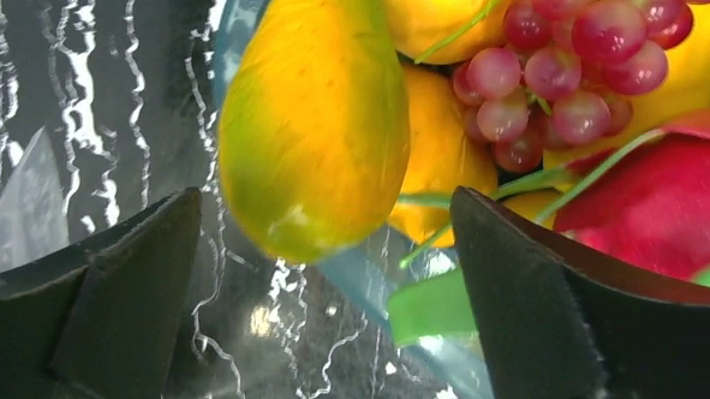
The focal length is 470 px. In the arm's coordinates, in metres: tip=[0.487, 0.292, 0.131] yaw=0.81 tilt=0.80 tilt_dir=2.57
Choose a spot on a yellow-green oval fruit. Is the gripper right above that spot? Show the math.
Yellow-green oval fruit: pixel (314, 120)
Where the gripper would land: (324, 198)
Offset right in the image ~ -0.002 m
Offset up in the image ~ 0.025 m
Image right, in the arm's axes = (cos(yaw), sin(yaw)) = (cos(0.81), sin(0.81)) = (0.689, 0.724)
Image up, in the arm's axes = (-sin(yaw), cos(yaw)) = (-0.724, 0.689)
Move = offset right * image right + offset up * image up = -0.002 * (0.689, 0.724) + 0.025 * (-0.724, 0.689) = (-0.019, 0.016) m
Goal = tip + move = (0.487, 0.292) + (-0.019, 0.016) = (0.468, 0.308) m
Length of the move = sqrt((-0.019)**2 + 0.016**2) = 0.025 m
Lined up (within 0.02 m)? 0.025 >= 0.02, so no
